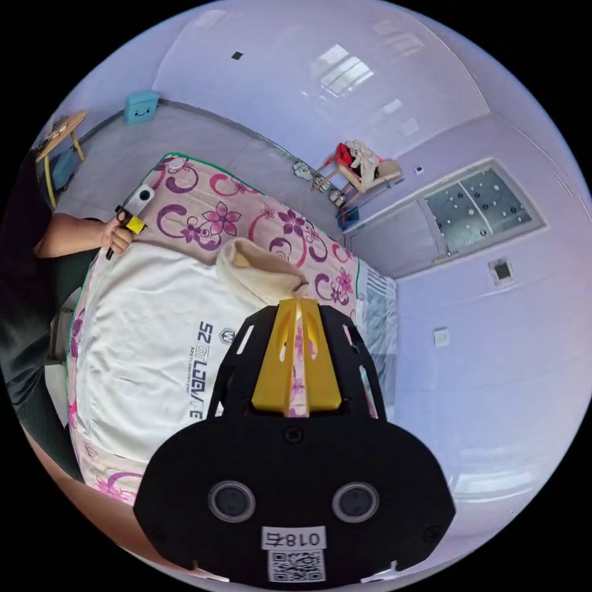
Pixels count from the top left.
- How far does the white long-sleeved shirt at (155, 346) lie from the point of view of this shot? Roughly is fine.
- 31 centimeters.
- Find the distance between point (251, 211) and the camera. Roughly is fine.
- 56 centimeters.
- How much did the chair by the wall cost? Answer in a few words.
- Can't tell from the photo.
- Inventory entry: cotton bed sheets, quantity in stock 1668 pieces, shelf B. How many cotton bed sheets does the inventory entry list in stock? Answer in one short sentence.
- The entry lists 1668 pieces in stock.
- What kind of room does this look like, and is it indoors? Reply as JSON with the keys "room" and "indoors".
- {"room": "bedroom", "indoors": true}
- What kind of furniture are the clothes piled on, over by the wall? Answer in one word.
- Chair
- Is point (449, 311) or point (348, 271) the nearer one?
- Point (348, 271).
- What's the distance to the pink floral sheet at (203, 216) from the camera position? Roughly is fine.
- 45 centimeters.
